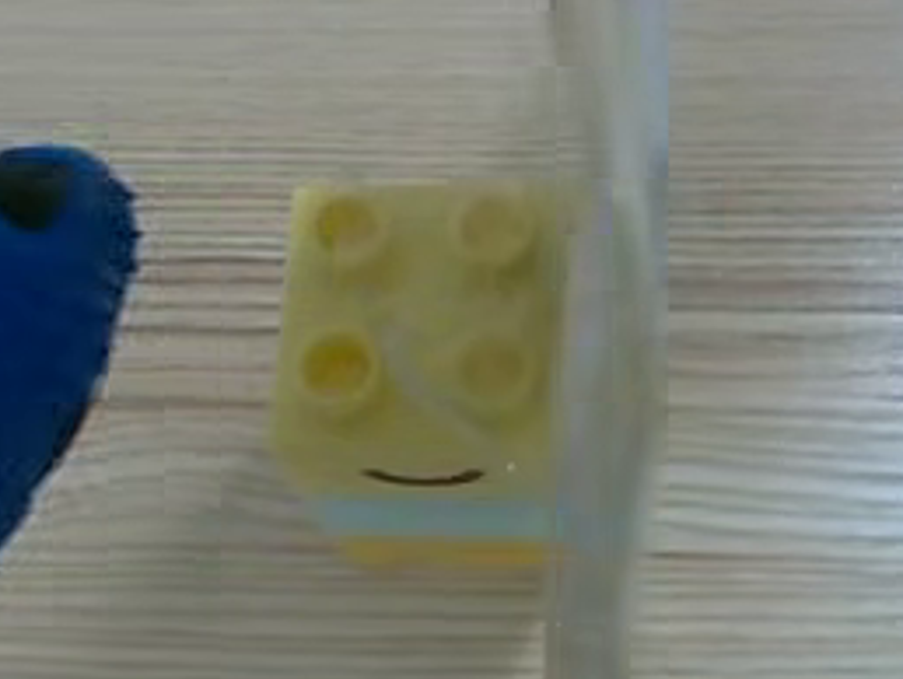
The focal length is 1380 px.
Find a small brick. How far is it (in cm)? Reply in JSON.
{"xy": [418, 372], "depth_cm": 16.8}
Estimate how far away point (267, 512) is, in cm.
21.6
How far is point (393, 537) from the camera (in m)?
0.192
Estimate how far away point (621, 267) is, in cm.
22.7
